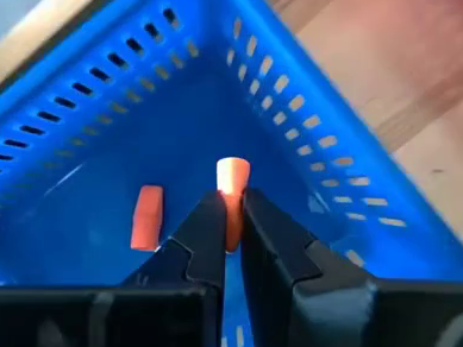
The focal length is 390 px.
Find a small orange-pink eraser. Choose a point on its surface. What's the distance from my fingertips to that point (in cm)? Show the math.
Where the fingertips would meet: pixel (234, 211), depth ≈ 11.0 cm
Small orange-pink eraser: pixel (146, 215), depth ≈ 14.4 cm
Forward = object depth - fingertip depth = 14.4 - 11.0 = 3.4 cm
Right of the fingertips ≈ -2.9 cm
Down from the fingertips ≈ 0.8 cm
Distance = sqrt(forward^2 + right^2 + down^2) = sqrt(3.4^2 + (-2.9)^2 + 0.8^2) = 4.5 cm
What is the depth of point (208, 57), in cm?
14.7
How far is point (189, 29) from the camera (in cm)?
12.9
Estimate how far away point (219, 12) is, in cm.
11.7
